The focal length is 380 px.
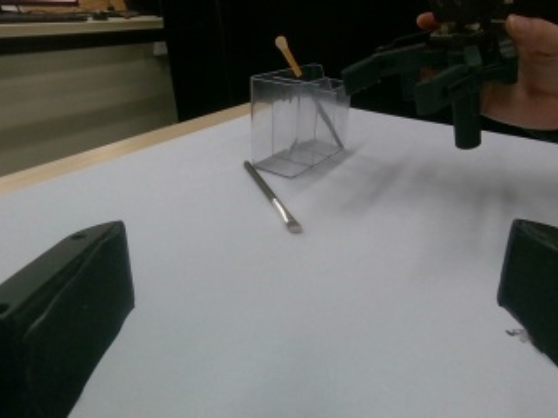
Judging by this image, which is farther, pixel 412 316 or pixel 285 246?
pixel 285 246

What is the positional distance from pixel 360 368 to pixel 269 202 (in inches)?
7.69

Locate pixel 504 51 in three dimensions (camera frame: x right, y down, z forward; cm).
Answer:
(15.9, -11.1, 26.5)

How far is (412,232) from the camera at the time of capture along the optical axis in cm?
32.7

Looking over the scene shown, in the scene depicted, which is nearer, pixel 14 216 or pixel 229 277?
pixel 229 277

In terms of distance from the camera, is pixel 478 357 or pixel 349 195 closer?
pixel 478 357

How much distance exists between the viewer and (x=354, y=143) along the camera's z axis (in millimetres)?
516

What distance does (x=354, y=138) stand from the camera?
534 millimetres

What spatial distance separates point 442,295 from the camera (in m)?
0.26

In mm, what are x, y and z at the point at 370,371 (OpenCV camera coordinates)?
(50, 88, 204)

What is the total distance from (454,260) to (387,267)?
0.06 meters

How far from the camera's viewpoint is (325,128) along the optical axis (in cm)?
43.5

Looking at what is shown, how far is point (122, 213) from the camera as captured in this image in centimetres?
34.3

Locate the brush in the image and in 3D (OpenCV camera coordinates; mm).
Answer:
(274, 197), at (-4, -11, 368)

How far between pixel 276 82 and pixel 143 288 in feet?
0.77

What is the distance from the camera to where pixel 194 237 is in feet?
1.02

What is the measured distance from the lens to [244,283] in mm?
264

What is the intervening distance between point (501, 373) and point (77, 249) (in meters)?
0.22
